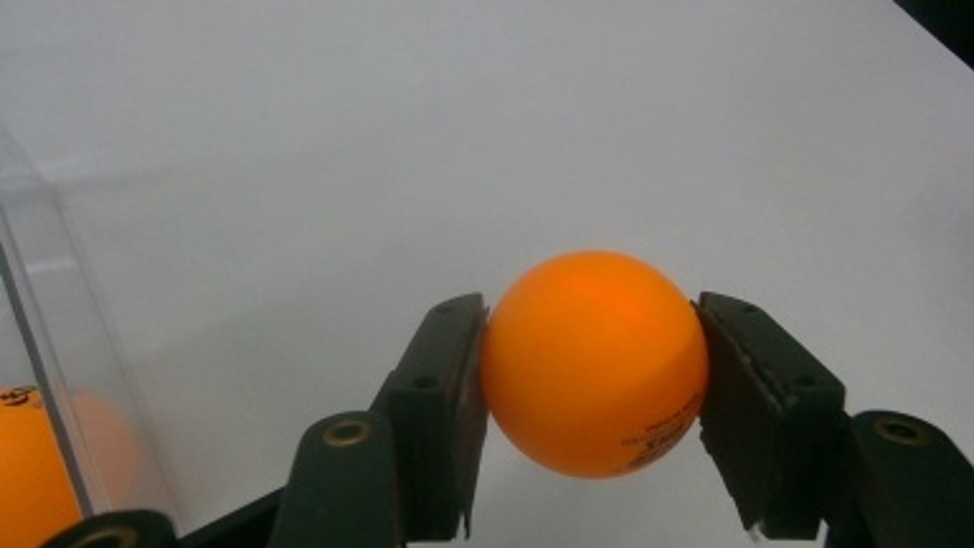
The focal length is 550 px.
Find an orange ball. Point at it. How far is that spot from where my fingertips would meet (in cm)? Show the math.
Where the fingertips would meet: at (585, 340), depth ≈ 11.4 cm
Orange ball: at (594, 361), depth ≈ 7.5 cm
Forward = object depth − fingertip depth = 7.5 − 11.4 = -3.9 cm
Right of the fingertips ≈ -0.2 cm
Down from the fingertips ≈ 0.0 cm
Distance = √(forward² + right² + down²) = √((-3.9)² + (-0.2)² + 0.0²) = 3.9 cm
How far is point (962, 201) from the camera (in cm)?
33.4
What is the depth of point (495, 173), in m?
0.24
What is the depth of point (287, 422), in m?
0.17
